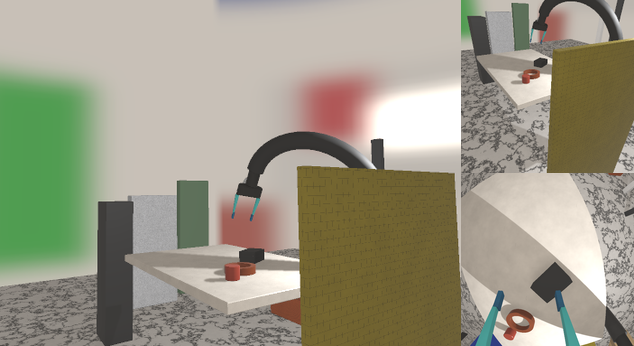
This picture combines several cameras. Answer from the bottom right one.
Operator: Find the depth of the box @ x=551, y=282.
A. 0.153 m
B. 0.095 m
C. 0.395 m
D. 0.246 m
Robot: D. 0.246 m
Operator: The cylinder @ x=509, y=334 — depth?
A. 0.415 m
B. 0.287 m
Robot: B. 0.287 m
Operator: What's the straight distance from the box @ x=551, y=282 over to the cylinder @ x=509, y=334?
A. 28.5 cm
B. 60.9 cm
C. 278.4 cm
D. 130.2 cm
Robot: A. 28.5 cm
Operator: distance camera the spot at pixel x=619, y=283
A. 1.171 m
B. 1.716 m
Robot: A. 1.171 m
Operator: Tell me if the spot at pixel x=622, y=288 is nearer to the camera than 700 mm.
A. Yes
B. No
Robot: B. No
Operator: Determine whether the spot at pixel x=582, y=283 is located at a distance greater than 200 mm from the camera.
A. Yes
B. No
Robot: A. Yes
